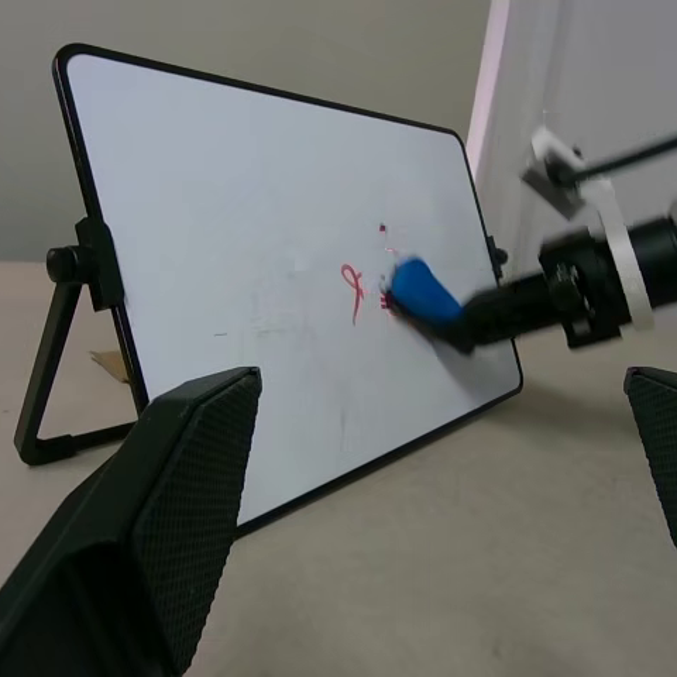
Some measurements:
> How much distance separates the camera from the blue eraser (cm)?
32.9 cm
